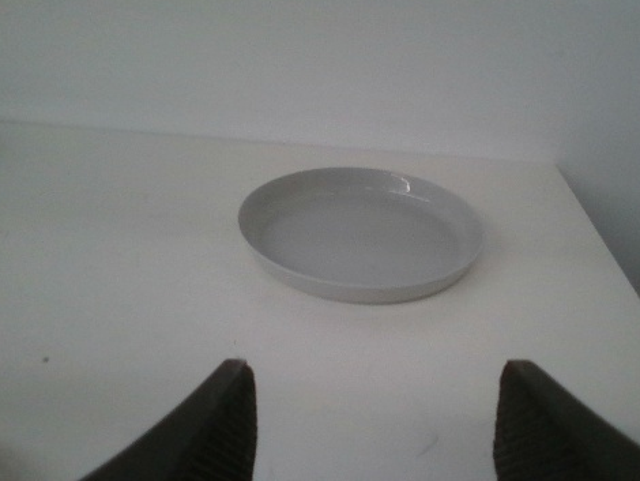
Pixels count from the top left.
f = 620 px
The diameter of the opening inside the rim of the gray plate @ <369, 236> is 17.9 cm.
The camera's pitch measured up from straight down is 59 degrees.
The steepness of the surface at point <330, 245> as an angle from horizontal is 1 degree.
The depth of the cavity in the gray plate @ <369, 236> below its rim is 1.6 cm.
